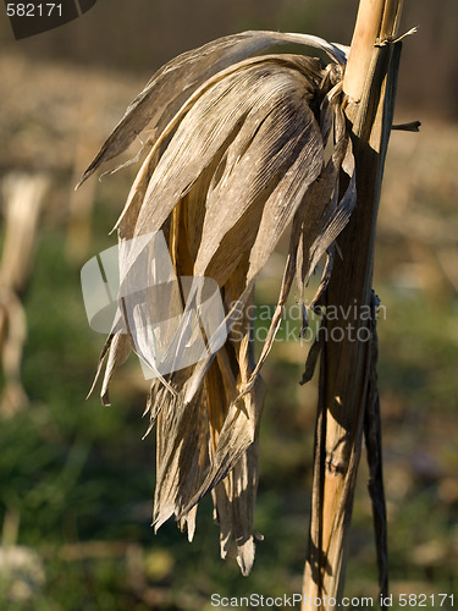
The corn husk at <225, 234> is how far from the camera? A rough figure will do. Around 502 millimeters
The spot at pixel <164, 78> is how far from the camera? A rough figure will do. Around 533 millimeters
The spot at pixel <132, 285> is how far from the camera? A rough figure will do. Around 527 millimeters
